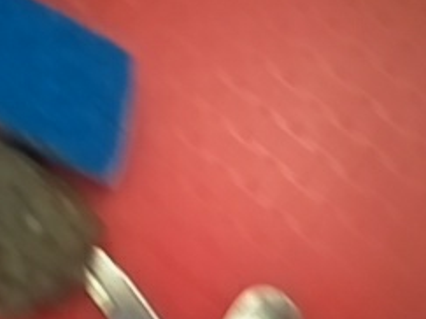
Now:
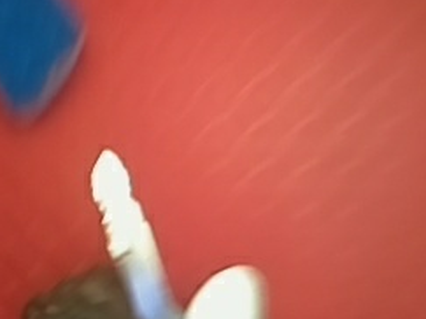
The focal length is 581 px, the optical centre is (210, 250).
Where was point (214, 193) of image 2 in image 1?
[234, 210]
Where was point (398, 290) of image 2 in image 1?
out of view
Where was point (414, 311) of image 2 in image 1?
out of view
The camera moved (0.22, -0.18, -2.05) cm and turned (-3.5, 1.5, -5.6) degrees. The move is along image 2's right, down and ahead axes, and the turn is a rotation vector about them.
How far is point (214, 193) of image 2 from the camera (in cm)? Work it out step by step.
Same point in image 1: (234, 210)
Lens distortion: small
Corrected for the turn = (234, 210) rotated by (3.5, -1.5, 5.6) degrees = (224, 176)
Disparity in y = 176 - 193 = -17 px
Pixels from centre = 176 - 250 = -74 px
Depth = (focal length * move down - pixels from centre * move ahead) / disparity = (581 * (-0.18) - (-74) * (-2.05)) / (-17) = (-104.58 - 151.7) / (-17) = -256.28 / (-17) = 15.1 cm
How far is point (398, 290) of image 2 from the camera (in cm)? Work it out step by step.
Same point in image 1: out of view, so can't triangulate
Estimated depth: about 15.7 cm
